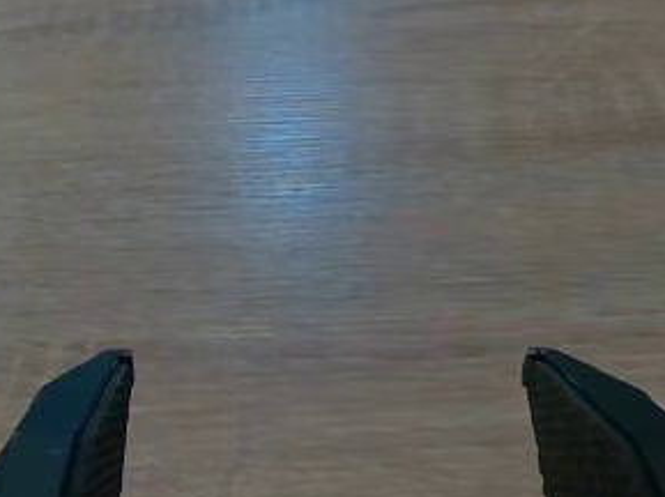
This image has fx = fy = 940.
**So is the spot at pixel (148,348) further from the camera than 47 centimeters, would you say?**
nope

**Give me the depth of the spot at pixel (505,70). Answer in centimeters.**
Close to 29.7 centimeters.

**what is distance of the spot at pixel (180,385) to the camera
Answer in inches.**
Looks like 7.3 inches.

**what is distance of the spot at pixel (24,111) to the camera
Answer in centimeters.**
Roughly 28.8 centimeters from the viewpoint.

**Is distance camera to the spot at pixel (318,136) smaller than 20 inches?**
yep

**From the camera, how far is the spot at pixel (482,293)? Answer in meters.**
Its depth is about 0.208 meters.

